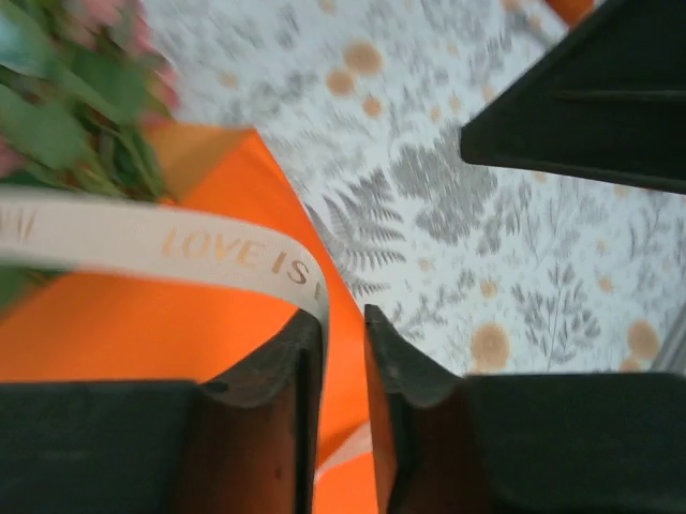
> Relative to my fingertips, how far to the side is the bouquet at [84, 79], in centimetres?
Left by 17.1 cm.
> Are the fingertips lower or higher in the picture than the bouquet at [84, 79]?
Lower.
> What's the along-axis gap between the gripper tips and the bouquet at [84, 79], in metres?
0.182 m.
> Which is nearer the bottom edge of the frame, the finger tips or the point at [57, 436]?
The point at [57, 436].
